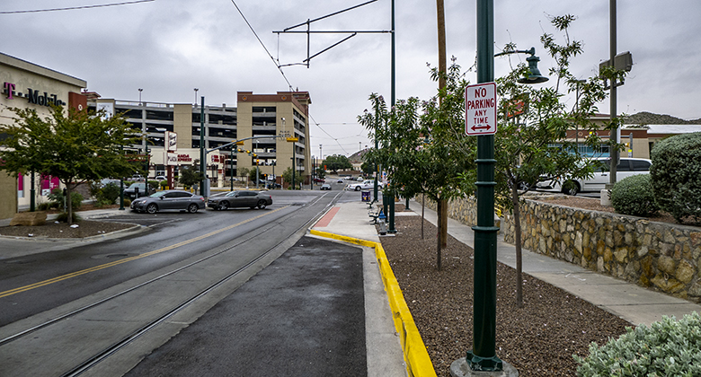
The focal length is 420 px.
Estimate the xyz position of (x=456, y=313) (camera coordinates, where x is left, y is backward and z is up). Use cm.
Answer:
(-140, -559, -166)

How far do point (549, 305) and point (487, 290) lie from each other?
109 inches

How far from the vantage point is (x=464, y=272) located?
8.23 m

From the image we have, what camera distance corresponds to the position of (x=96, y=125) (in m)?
16.3

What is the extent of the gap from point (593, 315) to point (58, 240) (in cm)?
1560

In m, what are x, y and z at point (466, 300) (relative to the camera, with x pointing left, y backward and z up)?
(-1.72, -6.23, -1.65)

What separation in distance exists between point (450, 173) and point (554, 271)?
288 centimetres

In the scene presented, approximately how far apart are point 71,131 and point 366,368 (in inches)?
628

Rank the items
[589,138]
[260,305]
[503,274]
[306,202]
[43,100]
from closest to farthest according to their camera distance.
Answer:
[589,138]
[260,305]
[503,274]
[43,100]
[306,202]

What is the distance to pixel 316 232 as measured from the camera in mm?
16250

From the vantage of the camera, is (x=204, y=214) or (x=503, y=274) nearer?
(x=503, y=274)

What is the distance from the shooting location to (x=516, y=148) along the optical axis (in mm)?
5629

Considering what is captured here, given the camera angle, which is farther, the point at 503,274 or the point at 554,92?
the point at 503,274

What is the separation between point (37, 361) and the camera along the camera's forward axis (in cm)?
459

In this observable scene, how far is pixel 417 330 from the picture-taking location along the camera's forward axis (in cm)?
490

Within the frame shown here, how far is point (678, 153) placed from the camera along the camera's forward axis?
239 inches

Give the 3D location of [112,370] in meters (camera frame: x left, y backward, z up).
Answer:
(2.48, -4.41, -1.90)

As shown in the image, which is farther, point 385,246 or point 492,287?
point 385,246

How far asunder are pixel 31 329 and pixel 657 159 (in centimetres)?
924

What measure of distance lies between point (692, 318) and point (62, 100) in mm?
31635

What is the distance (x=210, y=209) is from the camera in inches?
1152

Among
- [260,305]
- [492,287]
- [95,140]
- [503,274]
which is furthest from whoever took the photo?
[95,140]

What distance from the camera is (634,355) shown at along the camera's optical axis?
8.39 feet
